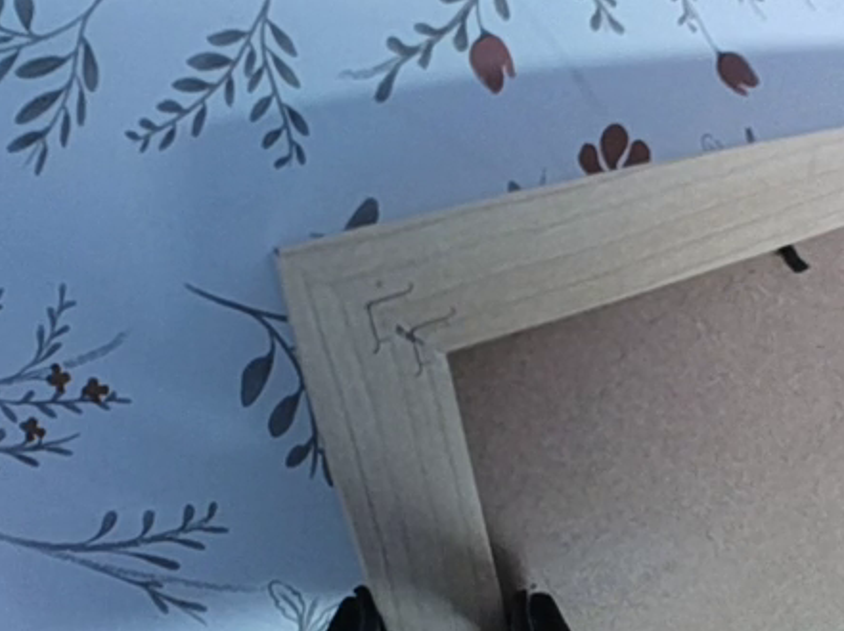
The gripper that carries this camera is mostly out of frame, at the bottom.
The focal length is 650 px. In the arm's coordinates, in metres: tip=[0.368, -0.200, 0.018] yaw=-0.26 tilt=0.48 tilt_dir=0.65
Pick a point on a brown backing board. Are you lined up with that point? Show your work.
Brown backing board: at (776, 482)
Going straight down, the gripper lands at: (446, 623)
Offset right in the image ≈ 0.069 m
Offset up in the image ≈ 0.013 m
Image right, in the arm's axes = (cos(yaw), sin(yaw)) = (cos(-0.26), sin(-0.26)) = (0.966, -0.257)
Image up, in the arm's axes = (-sin(yaw), cos(yaw)) = (0.257, 0.966)
Move = offset right × image right + offset up × image up = 0.069 × (0.966, -0.257) + 0.013 × (0.257, 0.966) = (0.070, -0.005) m
Target = tip + move = (0.368, -0.200) + (0.070, -0.005) = (0.438, -0.205) m
Length of the move = √(0.070² + (-0.005)²) = 0.070 m
Lined up (within 0.02 m)? 0.070 ≥ 0.02, so no
